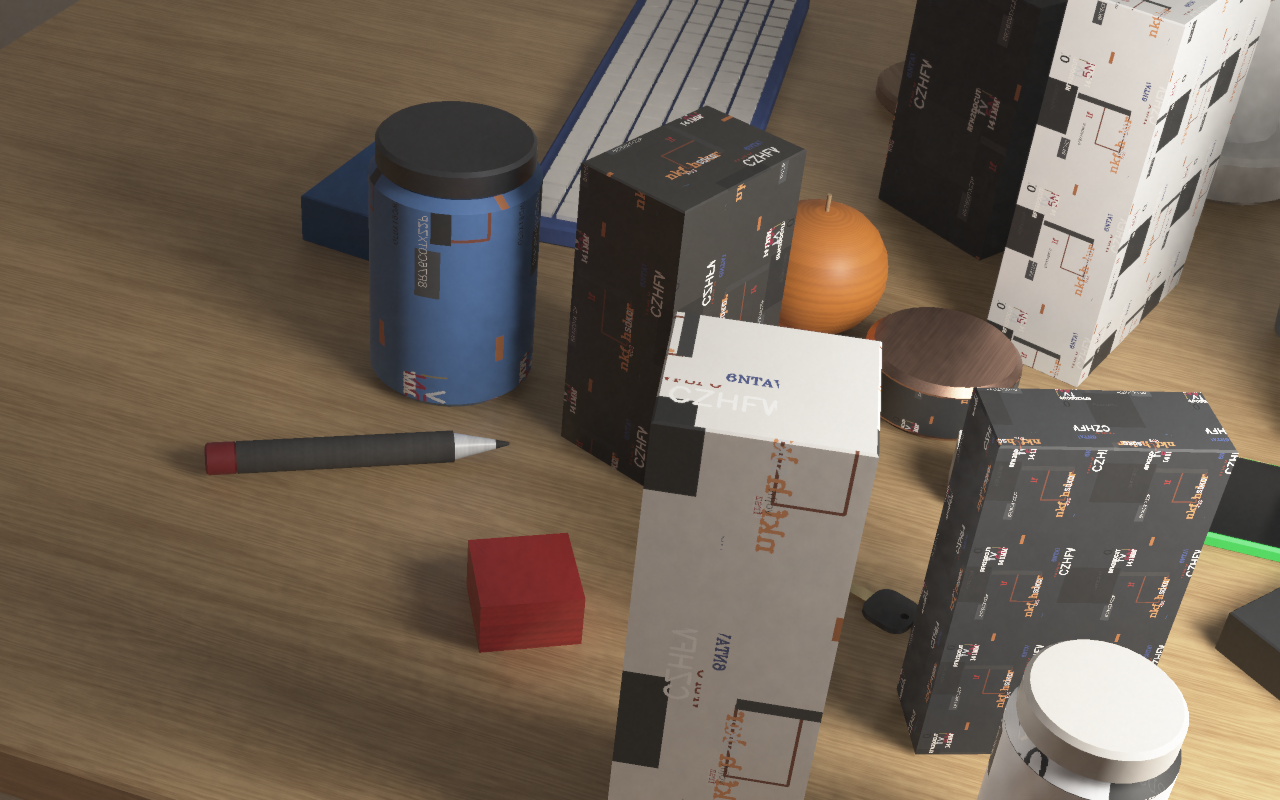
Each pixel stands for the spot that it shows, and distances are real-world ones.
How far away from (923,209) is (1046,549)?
1.527ft

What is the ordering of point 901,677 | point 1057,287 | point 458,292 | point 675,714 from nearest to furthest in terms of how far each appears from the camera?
point 675,714, point 901,677, point 458,292, point 1057,287

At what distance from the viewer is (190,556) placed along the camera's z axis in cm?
74.6

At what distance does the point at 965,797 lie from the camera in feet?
2.200

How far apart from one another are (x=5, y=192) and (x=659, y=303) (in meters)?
0.467

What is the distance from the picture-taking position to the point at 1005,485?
60.2 cm

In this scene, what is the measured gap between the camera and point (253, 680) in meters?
0.688

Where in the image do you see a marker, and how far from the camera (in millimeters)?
[342,452], 797 millimeters

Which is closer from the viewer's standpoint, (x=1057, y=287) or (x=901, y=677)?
(x=901, y=677)

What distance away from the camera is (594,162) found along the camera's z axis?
0.749m

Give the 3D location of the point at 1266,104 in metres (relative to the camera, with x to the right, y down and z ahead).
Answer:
(0.423, -0.200, 1.104)

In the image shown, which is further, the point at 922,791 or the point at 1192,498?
the point at 922,791

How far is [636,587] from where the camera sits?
1.779 feet

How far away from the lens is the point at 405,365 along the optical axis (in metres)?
0.839

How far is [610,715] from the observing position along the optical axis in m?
0.690

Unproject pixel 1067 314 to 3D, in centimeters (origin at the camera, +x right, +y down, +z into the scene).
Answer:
(23.6, -4.7, 90.3)

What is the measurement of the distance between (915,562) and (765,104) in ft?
1.525

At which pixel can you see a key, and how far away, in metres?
(886,608), 0.754 metres

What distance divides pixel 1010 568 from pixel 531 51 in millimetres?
714
